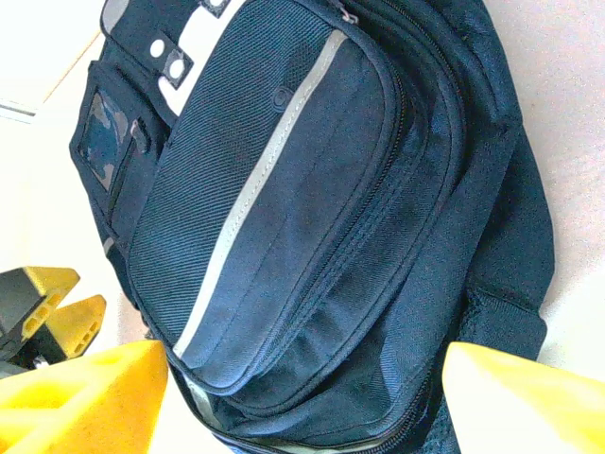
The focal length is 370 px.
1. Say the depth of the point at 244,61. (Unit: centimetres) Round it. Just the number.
22
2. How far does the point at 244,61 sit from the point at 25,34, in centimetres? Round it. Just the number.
56
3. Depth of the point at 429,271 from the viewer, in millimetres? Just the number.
162
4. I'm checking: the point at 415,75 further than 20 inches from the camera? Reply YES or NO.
NO
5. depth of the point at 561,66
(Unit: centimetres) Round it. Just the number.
18
